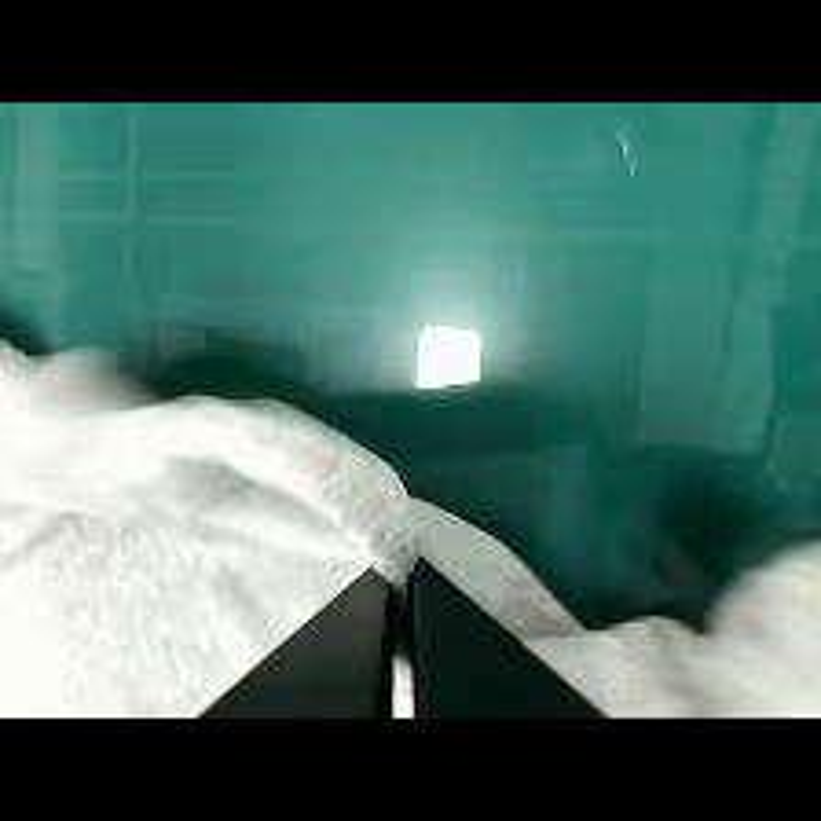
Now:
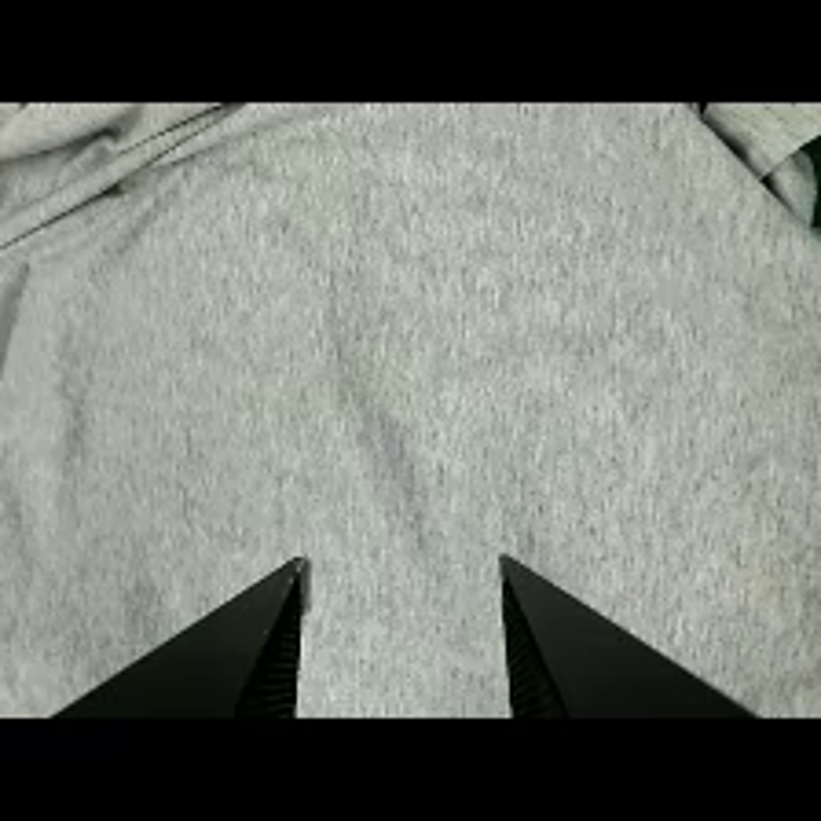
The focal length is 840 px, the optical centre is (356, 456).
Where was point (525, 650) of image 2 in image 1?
on the gripper
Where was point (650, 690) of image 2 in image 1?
on the gripper
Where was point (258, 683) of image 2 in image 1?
on the gripper
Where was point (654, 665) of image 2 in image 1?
on the gripper
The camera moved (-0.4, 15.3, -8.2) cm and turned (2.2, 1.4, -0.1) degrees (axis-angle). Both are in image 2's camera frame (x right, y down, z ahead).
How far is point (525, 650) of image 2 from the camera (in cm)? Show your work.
Same point in image 1: it moves with the camera, so can't triangulate
Estimated depth ≈ 14.8 cm
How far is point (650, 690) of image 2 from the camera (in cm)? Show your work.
Same point in image 1: it moves with the camera, so can't triangulate
Estimated depth ≈ 11.3 cm
